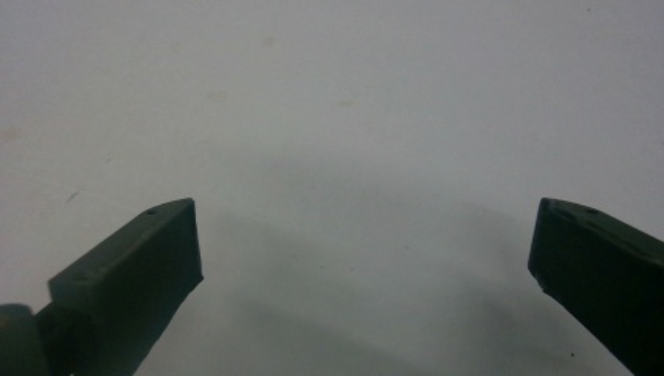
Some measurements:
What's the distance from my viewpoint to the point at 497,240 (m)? 0.118 m.
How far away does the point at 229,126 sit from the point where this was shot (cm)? 14.6 cm.
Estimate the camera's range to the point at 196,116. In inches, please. 5.9 in.
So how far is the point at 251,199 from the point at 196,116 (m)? 0.051 m.
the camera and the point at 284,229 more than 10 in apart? No.
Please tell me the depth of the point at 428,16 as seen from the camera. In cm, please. 18.3 cm.
